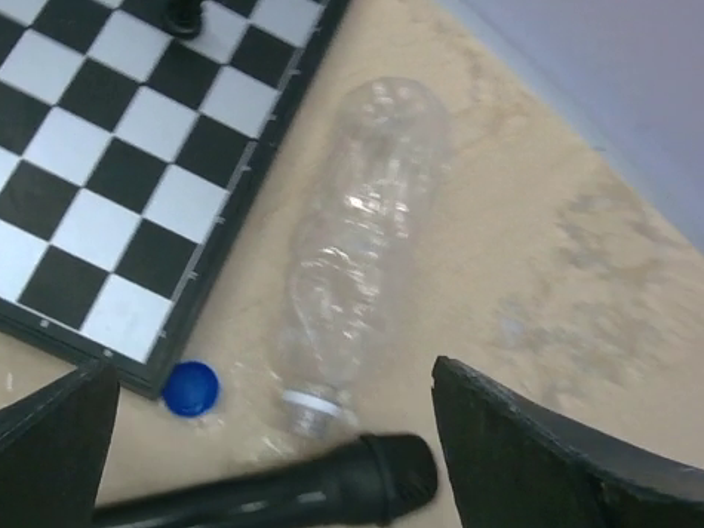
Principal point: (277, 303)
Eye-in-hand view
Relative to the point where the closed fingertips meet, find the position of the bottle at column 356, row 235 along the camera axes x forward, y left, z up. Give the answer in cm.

(21.1, -5.0, 6.0)

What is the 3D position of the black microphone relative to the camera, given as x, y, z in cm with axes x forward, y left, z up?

(28.7, -5.0, -8.6)

